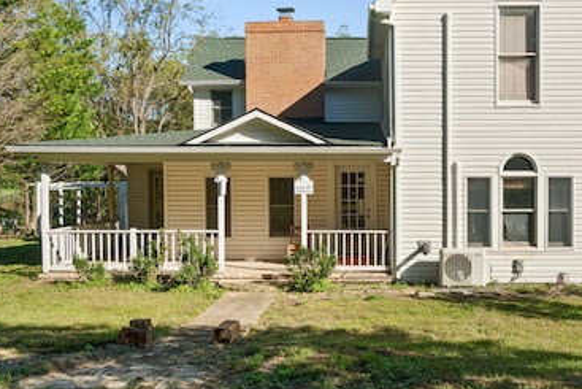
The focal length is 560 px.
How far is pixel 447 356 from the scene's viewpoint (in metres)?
6.69

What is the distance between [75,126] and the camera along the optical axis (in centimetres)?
2796

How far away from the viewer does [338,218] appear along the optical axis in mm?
14330

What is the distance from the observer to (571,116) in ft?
36.0

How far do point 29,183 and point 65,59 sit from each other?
6.01 metres

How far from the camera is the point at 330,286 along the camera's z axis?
11.6 meters

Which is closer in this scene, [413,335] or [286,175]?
[413,335]

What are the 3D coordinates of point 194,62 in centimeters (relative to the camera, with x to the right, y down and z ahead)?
(-292, -409, 1784)

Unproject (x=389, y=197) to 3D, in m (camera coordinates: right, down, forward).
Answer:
(2.32, 0.07, 12.99)

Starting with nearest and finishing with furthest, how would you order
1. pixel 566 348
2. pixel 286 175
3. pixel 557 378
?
pixel 557 378 → pixel 566 348 → pixel 286 175

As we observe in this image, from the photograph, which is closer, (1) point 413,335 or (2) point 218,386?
(2) point 218,386

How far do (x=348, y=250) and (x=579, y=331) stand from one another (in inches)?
264

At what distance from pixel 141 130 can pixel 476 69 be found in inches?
924

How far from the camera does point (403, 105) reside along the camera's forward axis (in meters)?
11.5

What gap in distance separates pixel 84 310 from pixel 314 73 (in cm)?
886

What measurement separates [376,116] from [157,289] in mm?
7552

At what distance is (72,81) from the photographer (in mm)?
26998

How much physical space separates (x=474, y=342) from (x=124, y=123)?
95.3ft

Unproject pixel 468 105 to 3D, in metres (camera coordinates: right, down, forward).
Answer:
(3.70, -1.85, 11.26)

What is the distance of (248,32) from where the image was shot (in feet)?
51.7

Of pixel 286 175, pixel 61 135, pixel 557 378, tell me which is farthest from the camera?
pixel 61 135

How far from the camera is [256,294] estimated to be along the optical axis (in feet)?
36.8

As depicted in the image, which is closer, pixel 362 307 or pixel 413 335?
pixel 413 335
